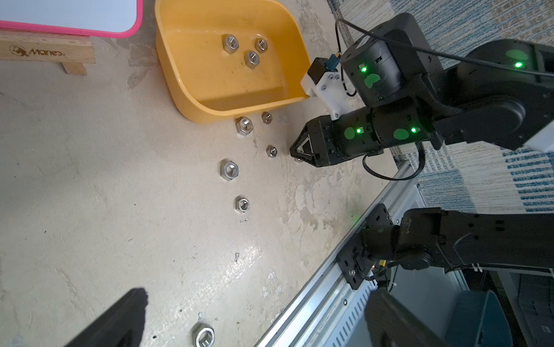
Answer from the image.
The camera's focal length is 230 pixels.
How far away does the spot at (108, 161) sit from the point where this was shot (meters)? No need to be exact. 0.25 m
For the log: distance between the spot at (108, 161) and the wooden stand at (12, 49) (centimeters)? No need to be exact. 12 cm
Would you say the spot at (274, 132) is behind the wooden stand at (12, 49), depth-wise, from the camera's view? yes
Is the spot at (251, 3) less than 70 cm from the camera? yes
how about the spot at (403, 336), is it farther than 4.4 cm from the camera yes
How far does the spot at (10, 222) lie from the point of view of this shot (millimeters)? 195 mm
